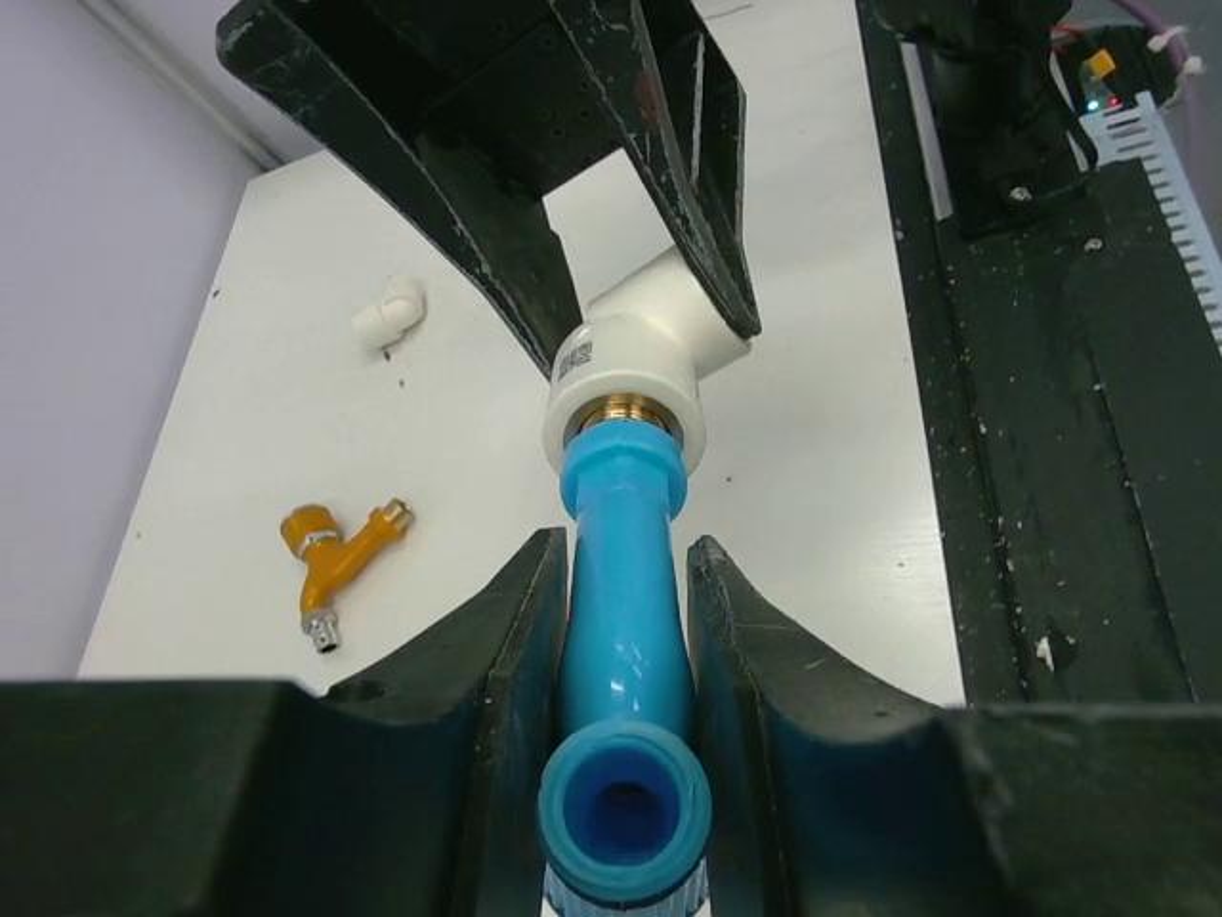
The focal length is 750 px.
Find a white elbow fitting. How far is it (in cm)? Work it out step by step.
Pixel: (652, 339)
Edges: (568, 339), (697, 397)
Size in pixels = √((697 - 568)² + (397 - 339)²) = 141 px
Physical size ≈ 3.5 cm
Distance from the camera = focal length × physical size / size in pixels = 750 × 3.5 / 141 = 18.6 cm
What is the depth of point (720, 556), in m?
0.129
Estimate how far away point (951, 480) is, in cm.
40.1
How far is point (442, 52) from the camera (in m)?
0.182
